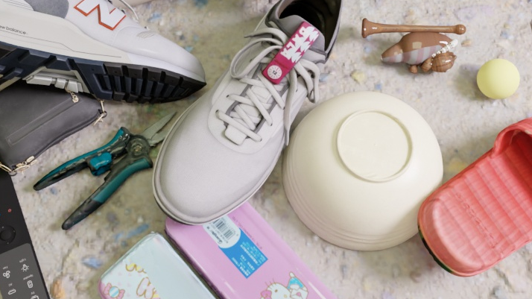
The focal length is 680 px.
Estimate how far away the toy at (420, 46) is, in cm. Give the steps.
Endpoints: (361, 26), (464, 33)
Real size ≈ 10.4 cm
Apparent size = √((464 - 361)² + (33 - 26)²) = 103 px
Distance from the camera = focal length · real size / apparent size = 680 · 10.4 / 103 = 68.7 cm
